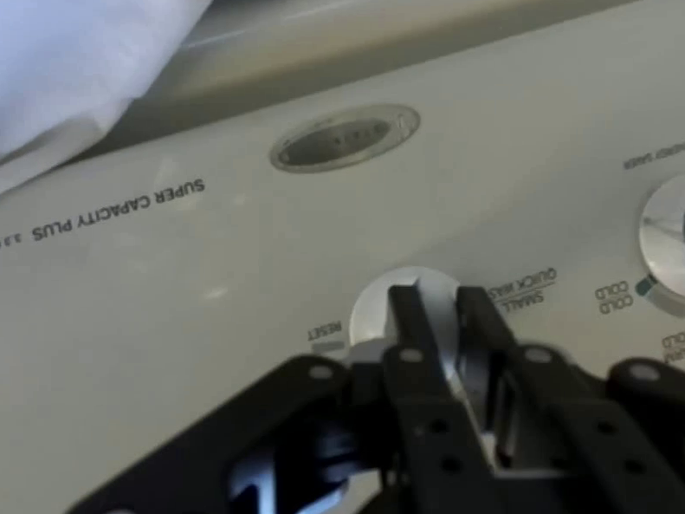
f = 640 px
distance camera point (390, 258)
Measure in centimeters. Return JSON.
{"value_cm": 19.6}
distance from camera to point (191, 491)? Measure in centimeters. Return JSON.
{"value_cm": 8.9}
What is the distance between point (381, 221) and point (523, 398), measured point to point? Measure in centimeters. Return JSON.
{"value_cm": 9.2}
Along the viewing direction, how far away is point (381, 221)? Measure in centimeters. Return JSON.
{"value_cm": 19.9}
